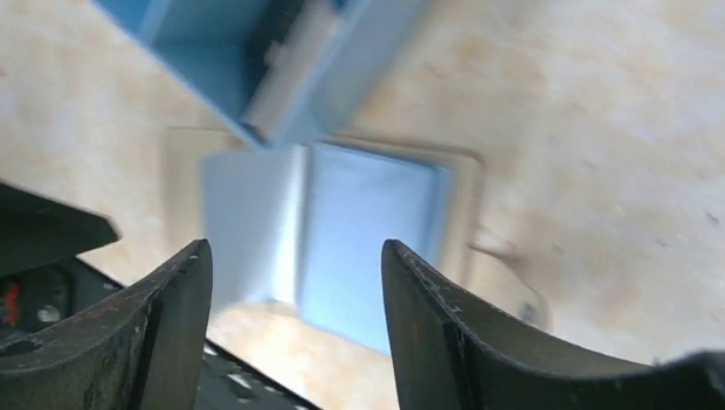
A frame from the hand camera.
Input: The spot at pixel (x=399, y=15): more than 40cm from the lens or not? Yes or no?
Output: no
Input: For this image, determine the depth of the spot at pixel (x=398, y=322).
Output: Depth: 12cm.
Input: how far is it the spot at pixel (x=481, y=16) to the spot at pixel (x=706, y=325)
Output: About 15cm.
